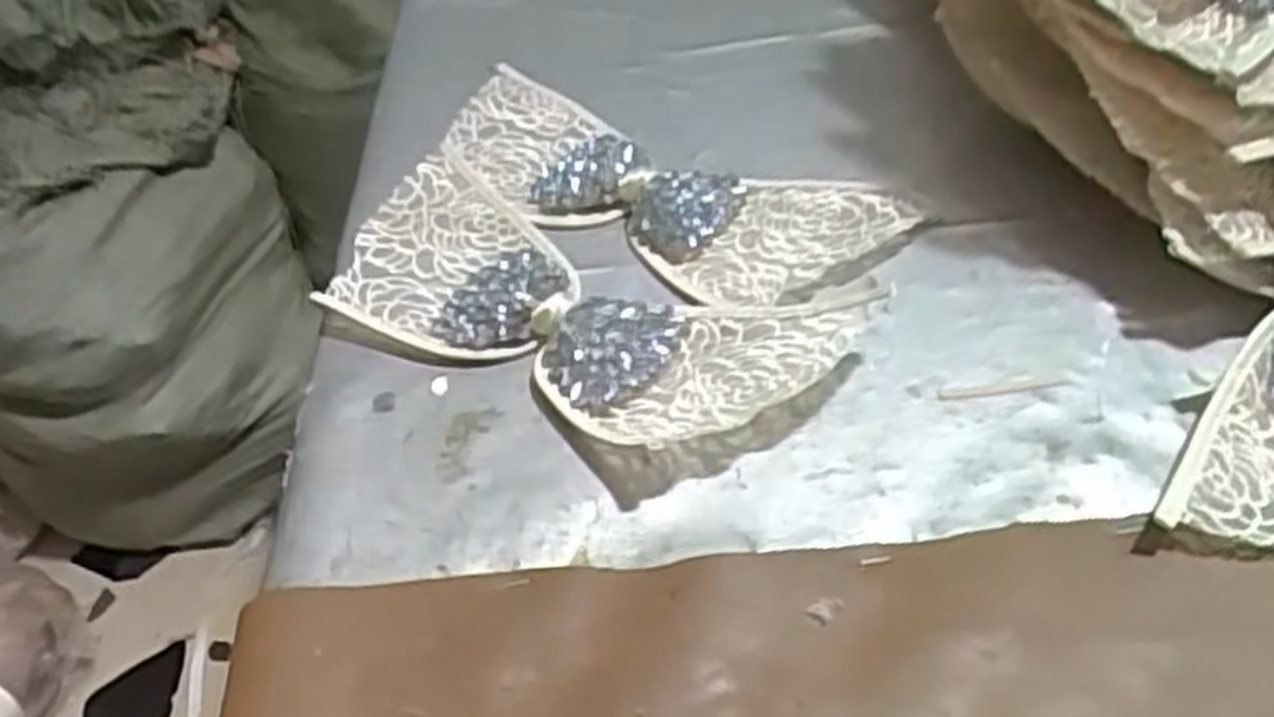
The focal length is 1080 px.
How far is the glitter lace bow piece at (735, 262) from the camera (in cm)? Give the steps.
Opposite edges: (445, 132), (863, 268)
Actual size: about 18.5 cm
Size in pixels = sqrt((863 - 445)^2 + (268 - 132)^2) = 440 px
Distance from the camera = focal length * actual size / size in pixels = 1080 * 18.5 / 440 = 45.4 cm
